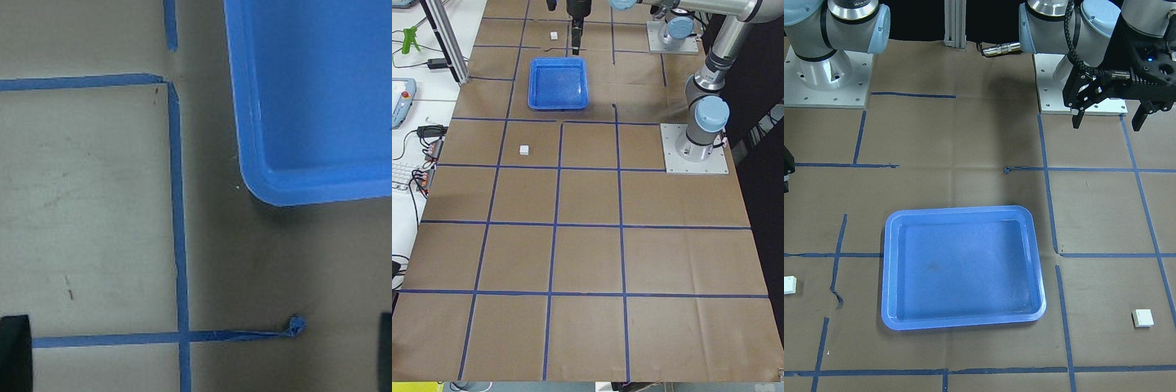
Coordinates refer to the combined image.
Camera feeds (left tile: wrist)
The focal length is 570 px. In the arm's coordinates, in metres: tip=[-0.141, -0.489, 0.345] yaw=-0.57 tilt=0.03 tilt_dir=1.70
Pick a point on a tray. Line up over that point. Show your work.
Tray: at (237, 65)
Spot straight below the gripper: (185, 147)
Offset right in the picture ≈ 0.043 m
Offset up in the picture ≈ 0.072 m
Picture right, in the arm's axes = (cos(yaw), sin(yaw)) = (cos(-0.57), sin(-0.57)) = (0.842, -0.540)
Picture up, in the arm's axes = (-sin(yaw), cos(yaw)) = (0.540, 0.842)
Move = offset right × picture right + offset up × picture up = 0.043 × (0.842, -0.540) + 0.072 × (0.540, 0.842) = (0.075, 0.037) m
New position = tip + move = (-0.141, -0.489) + (0.075, 0.037) = (-0.066, -0.452) m
Length of the move = √(0.075² + 0.037²) = 0.084 m
Lined up already (within 0.02 m)? 0.084 ≥ 0.02, so no
